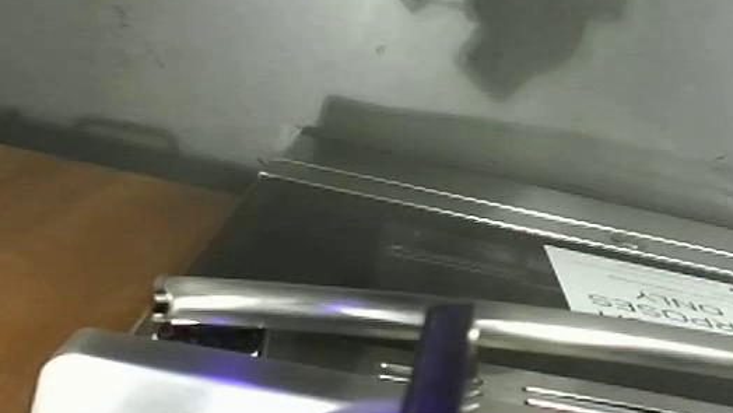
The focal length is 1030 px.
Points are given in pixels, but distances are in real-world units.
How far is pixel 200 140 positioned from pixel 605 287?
0.718 meters

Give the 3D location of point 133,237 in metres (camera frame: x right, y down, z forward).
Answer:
(-0.216, 0.030, 1.043)

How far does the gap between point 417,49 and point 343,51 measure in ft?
0.315

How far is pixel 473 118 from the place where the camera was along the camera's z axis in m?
1.386

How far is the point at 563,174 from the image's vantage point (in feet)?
4.553

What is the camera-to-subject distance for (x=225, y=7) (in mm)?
1381

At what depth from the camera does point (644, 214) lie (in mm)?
1242

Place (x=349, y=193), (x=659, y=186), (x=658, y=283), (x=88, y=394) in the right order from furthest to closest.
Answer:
(x=659, y=186) → (x=349, y=193) → (x=658, y=283) → (x=88, y=394)

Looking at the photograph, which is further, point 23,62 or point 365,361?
point 23,62

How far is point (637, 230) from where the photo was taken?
1.126 m

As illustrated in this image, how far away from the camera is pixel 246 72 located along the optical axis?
1.397m

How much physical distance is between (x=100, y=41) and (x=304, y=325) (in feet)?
3.050

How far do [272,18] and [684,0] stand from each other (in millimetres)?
540

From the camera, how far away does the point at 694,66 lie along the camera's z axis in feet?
4.383

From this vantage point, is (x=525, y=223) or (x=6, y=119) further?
(x=6, y=119)

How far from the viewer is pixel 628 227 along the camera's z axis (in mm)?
1136

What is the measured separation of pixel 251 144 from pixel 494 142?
0.321 m

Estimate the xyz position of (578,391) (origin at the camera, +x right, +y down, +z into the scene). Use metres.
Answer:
(0.107, 0.094, 0.511)

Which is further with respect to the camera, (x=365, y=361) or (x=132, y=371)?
(x=365, y=361)

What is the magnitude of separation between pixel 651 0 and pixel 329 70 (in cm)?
43.5

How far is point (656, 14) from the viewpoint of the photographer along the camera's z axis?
4.362 ft

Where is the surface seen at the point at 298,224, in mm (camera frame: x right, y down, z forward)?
(-53, 15, 875)

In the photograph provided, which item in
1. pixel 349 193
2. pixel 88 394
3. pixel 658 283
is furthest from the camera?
pixel 349 193
